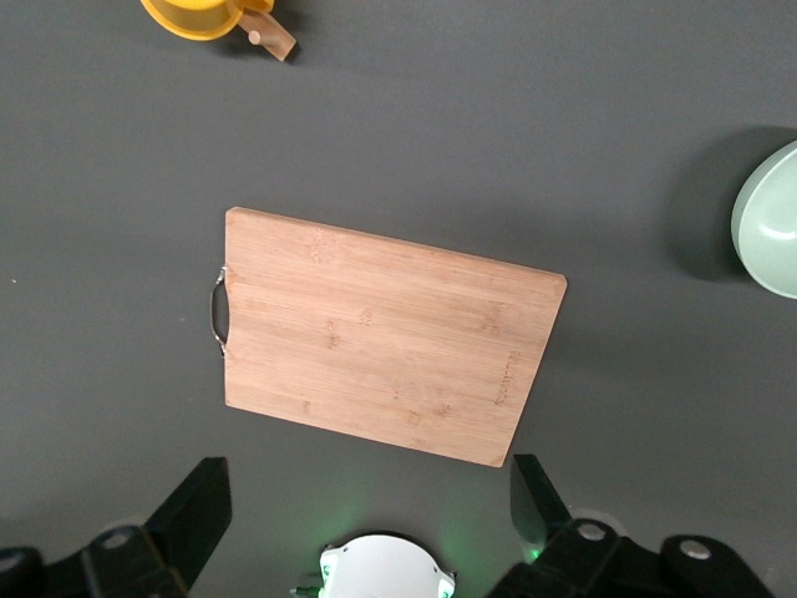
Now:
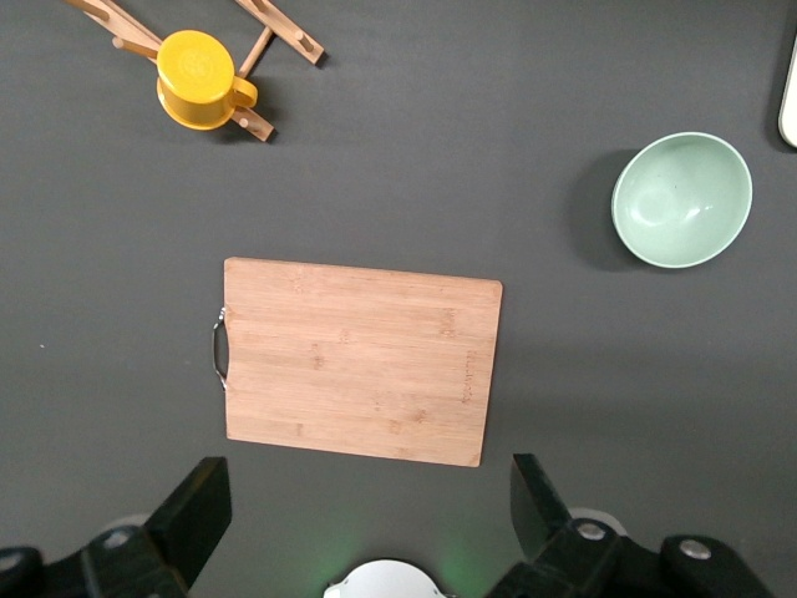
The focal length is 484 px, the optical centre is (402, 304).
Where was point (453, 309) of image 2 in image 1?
[502, 303]
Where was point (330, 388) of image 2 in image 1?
[345, 369]
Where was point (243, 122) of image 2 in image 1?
[254, 37]
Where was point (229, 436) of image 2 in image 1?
[228, 403]
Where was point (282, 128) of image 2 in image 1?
[307, 43]
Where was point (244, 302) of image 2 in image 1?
[249, 263]
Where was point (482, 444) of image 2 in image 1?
[509, 446]
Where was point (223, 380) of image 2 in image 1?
[222, 345]
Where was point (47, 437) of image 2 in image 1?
[30, 377]
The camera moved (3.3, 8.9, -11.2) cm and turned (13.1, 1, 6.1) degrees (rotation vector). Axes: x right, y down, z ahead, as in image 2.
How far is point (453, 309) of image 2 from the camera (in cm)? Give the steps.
In image 1: (502, 303)
Lens distortion: small
With the camera's turn undone = (502, 303) rotated by (-13.1, -1, -6.1) degrees = (501, 405)
Parallax in y = 405 - 309 = 96 px
Pixels from centre = 405 - 304 = 101 px
Depth = (focal length * move down - pixels from centre * move ahead) / parallax = (484 * 8.9 - 101 * (-11.2)) / 96 = (4307.6 - (-1131.2)) / 96 = 5438.8 / 96 = 56.7 cm
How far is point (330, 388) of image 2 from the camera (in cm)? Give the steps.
In image 1: (345, 369)
Lens distortion: small
With the camera's turn undone = (345, 369) rotated by (-13.1, -1, -6.1) degrees = (346, 494)
Parallax in y = 494 - 388 = 106 px
Pixels from centre = 494 - 304 = 190 px
Depth = (focal length * move down - pixels from centre * move ahead) / parallax = (484 * 8.9 - 190 * (-11.2)) / 106 = (4307.6 - (-2128)) / 106 = 6435.6 / 106 = 60.7 cm
